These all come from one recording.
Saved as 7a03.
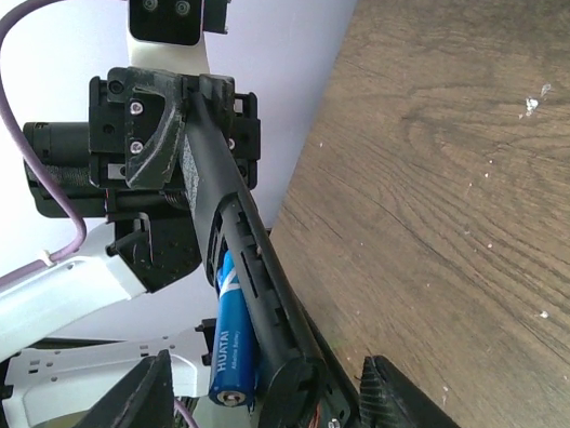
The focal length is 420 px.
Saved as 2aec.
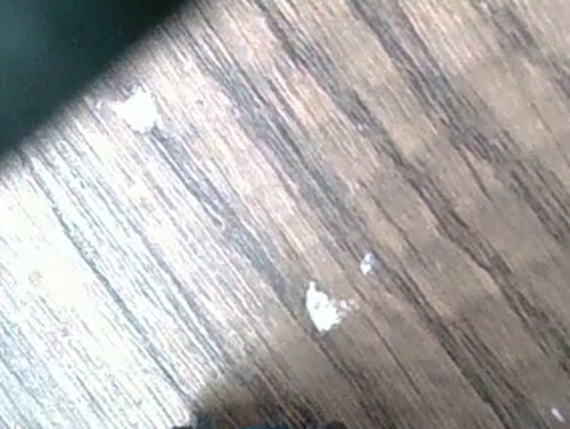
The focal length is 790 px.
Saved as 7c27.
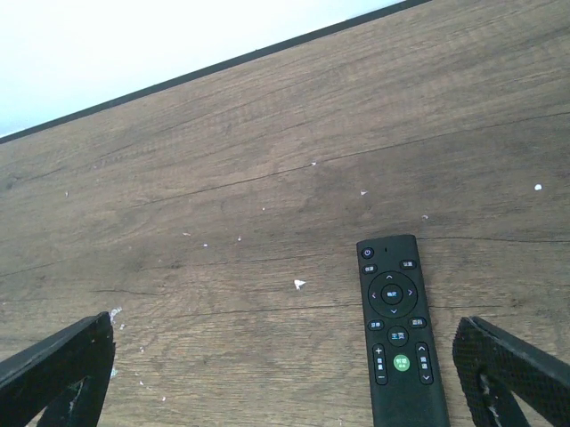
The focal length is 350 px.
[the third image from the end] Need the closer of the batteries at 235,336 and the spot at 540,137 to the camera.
batteries at 235,336
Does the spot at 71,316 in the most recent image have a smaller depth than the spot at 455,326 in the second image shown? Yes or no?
no
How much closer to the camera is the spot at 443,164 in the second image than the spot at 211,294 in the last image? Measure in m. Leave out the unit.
0.191
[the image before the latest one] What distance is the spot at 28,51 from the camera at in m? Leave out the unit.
0.096
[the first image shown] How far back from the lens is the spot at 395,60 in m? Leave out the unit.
0.507
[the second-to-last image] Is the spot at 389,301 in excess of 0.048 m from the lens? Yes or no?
yes
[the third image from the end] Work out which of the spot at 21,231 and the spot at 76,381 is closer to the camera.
spot at 76,381
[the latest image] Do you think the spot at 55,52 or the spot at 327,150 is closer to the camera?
spot at 327,150
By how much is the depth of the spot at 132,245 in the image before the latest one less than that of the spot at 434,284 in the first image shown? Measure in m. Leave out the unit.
0.295
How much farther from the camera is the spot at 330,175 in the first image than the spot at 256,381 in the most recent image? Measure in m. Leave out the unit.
0.353
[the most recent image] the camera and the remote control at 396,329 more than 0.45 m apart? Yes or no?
no
